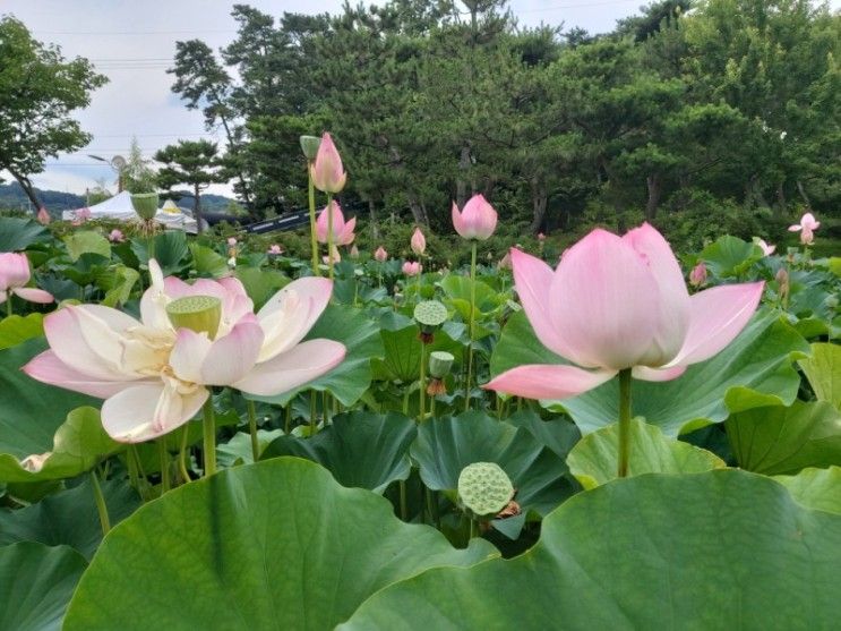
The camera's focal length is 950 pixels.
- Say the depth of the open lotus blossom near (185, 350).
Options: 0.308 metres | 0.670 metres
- 0.670 metres
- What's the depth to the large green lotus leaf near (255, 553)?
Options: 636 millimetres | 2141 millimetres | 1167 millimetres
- 636 millimetres
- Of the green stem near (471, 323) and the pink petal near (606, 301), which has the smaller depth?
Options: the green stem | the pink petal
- the pink petal
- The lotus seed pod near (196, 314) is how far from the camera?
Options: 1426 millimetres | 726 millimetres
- 726 millimetres
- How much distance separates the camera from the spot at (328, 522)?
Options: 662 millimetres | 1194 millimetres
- 662 millimetres
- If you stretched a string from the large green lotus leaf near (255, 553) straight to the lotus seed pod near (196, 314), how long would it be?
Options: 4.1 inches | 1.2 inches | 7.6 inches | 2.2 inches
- 7.6 inches
